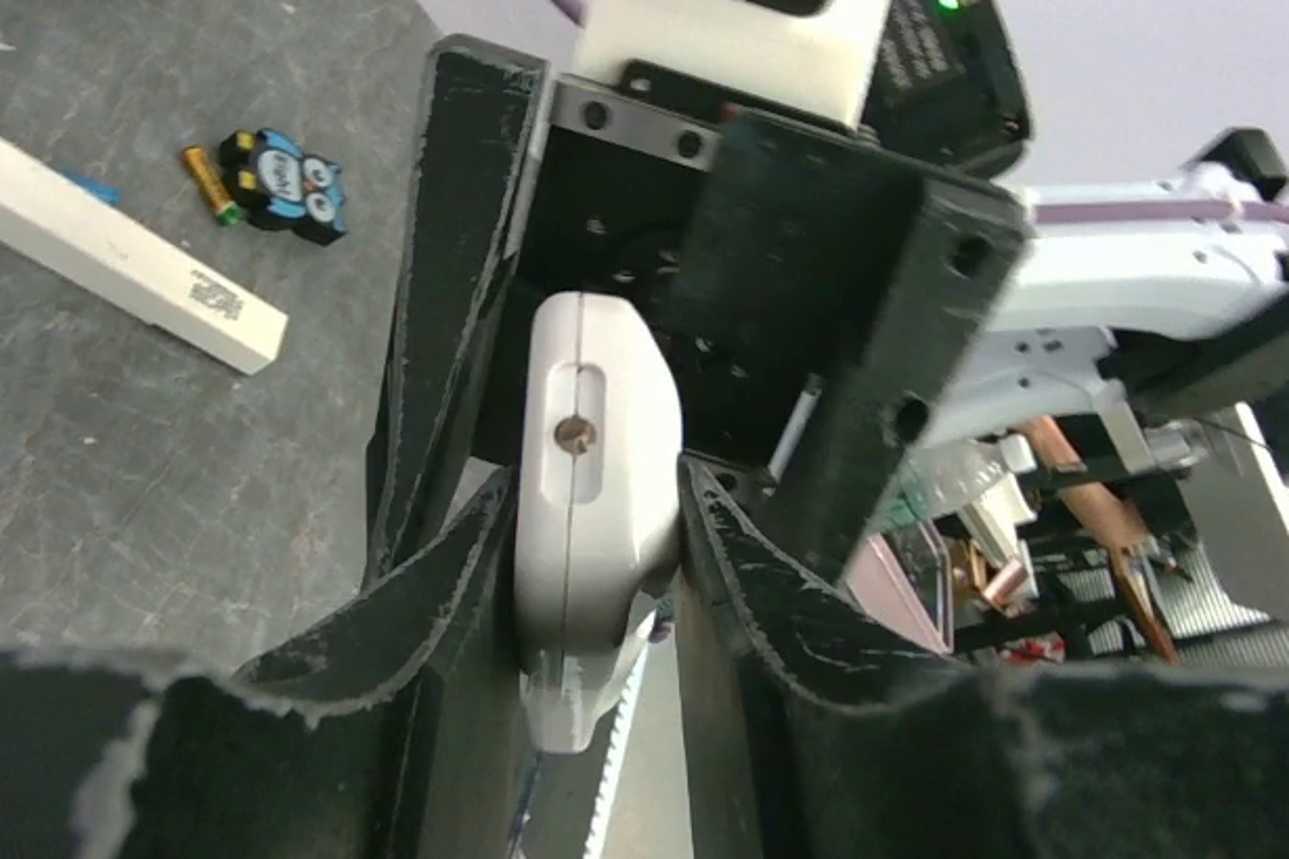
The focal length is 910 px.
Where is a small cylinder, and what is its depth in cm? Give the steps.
Position in the image: (204, 177)
Edge pixels: (188, 148), (233, 223)
Size in pixels = sqrt((233 - 188)**2 + (223 - 148)**2) = 87 px
Real size ~ 4.4 cm
Distance = focal length * real size / size in pixels = 910 * 4.4 / 87 = 46.0 cm
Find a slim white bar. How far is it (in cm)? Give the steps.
Position in the image: (105, 248)
Edge pixels: (88, 290), (128, 216)
Size in pixels = sqrt((128 - 88)**2 + (290 - 216)**2) = 84 px
Real size ~ 3.6 cm
Distance = focal length * real size / size in pixels = 910 * 3.6 / 84 = 39.0 cm
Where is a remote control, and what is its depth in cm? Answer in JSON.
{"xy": [596, 468], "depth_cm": 11.1}
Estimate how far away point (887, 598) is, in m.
0.952
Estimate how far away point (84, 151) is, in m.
0.419
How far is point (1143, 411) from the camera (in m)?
0.445
